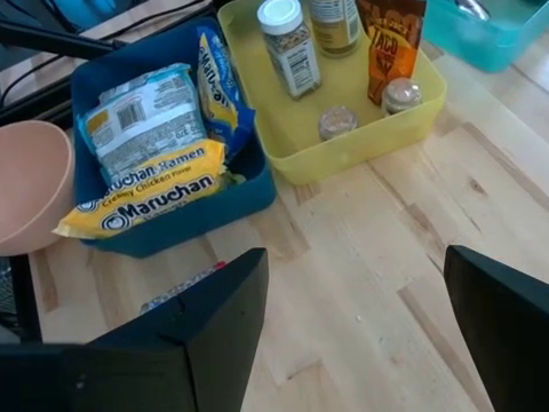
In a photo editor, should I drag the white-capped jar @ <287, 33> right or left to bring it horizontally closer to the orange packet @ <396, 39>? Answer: right
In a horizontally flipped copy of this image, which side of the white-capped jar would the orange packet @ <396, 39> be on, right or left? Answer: left
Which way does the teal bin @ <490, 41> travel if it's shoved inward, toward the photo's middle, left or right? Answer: left
